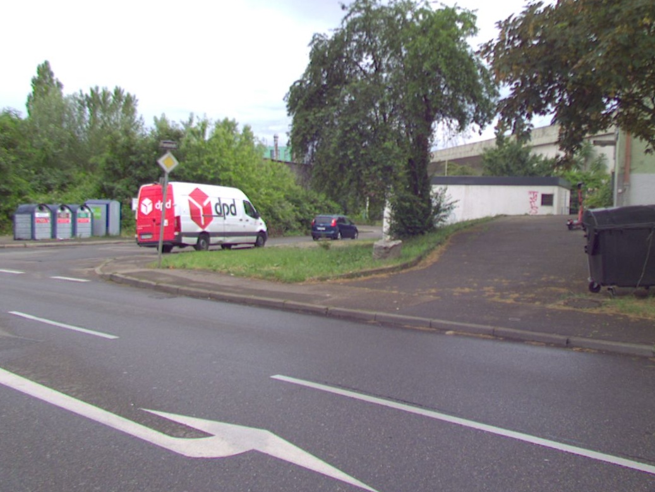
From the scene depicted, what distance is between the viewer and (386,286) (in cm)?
1229

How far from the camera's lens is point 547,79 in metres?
8.21

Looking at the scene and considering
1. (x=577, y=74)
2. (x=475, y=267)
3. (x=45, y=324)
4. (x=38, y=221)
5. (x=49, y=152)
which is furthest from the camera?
(x=49, y=152)

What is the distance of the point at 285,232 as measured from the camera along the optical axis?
153ft

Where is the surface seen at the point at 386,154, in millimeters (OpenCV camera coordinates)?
(1522, -2257, 15831)

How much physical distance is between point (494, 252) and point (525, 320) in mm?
6164

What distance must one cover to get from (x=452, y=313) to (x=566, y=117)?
12.0ft

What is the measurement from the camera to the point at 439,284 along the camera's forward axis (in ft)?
39.8

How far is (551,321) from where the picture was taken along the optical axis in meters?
8.64

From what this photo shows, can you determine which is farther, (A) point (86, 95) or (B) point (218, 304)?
(A) point (86, 95)

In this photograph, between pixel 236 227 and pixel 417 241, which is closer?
pixel 417 241

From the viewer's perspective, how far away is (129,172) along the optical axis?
124 feet

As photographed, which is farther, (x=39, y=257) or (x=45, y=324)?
(x=39, y=257)

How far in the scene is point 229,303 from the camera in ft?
38.6

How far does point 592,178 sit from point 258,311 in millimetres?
42166

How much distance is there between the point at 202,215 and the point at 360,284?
13.0 metres

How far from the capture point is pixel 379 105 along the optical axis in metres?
16.2

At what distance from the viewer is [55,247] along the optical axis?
2828 cm

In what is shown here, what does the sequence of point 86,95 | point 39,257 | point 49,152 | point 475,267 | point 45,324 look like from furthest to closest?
point 86,95 → point 49,152 → point 39,257 → point 475,267 → point 45,324

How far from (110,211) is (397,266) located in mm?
23500

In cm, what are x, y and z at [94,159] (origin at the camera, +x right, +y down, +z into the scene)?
(-1424, -517, 3922)

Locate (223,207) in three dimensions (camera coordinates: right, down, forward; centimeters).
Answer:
(-419, -153, 2584)

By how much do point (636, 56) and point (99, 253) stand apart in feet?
74.2
